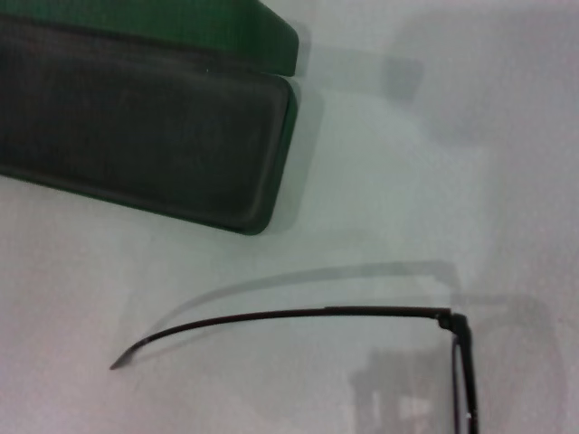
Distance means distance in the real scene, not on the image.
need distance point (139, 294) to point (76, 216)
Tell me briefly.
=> Somewhere around 4.3 centimetres.
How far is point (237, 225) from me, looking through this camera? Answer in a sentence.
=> I'd say 20.5 centimetres.
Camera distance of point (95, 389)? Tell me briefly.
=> 21.6 centimetres.
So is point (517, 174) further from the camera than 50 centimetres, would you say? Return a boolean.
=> False
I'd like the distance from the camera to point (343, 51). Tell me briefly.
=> About 21.7 centimetres.
